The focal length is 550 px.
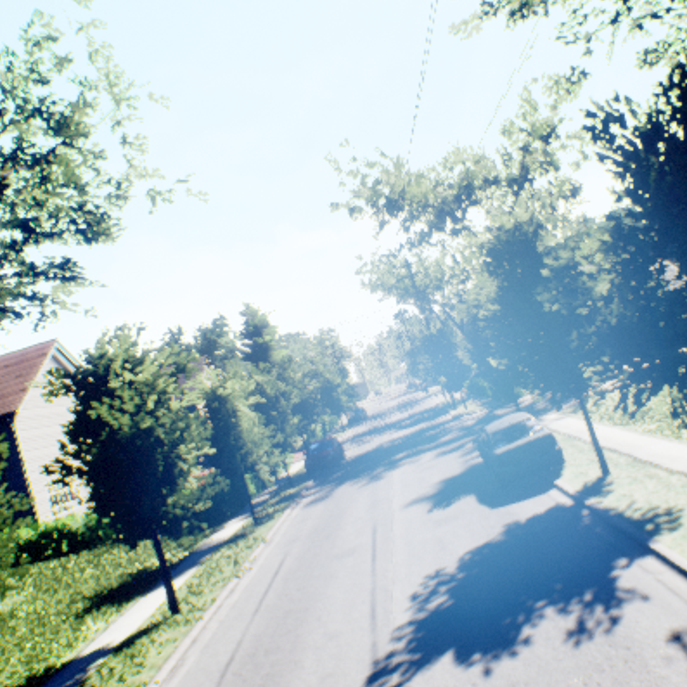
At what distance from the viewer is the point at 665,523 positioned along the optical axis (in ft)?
30.0

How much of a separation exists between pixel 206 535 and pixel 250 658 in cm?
1438

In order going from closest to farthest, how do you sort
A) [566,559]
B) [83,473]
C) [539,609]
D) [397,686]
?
1. [397,686]
2. [539,609]
3. [566,559]
4. [83,473]

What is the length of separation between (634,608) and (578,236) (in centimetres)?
884

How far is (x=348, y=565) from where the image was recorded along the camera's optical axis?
13.5 m

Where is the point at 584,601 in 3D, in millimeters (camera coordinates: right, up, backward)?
(3532, -3759, -7897)

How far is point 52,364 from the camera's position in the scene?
3720cm

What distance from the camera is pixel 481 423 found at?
97.0 ft

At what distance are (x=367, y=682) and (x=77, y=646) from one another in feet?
32.4

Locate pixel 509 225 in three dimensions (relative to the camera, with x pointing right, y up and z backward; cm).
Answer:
(431, 303, -1377)

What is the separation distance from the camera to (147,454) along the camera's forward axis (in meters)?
13.7

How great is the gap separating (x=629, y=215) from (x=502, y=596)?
634 centimetres

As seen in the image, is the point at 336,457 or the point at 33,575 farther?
the point at 336,457

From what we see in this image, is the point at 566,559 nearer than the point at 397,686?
No

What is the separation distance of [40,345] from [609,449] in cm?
3489

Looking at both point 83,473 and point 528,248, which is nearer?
point 528,248

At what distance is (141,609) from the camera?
15.8 m

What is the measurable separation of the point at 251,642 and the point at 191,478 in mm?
4120

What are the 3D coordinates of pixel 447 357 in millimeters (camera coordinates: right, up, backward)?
(7482, -960, -38673)

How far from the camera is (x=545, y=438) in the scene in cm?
1461

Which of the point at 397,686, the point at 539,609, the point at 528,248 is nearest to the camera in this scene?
the point at 397,686

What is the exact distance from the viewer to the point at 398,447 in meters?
31.6

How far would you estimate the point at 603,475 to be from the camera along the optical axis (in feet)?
42.7
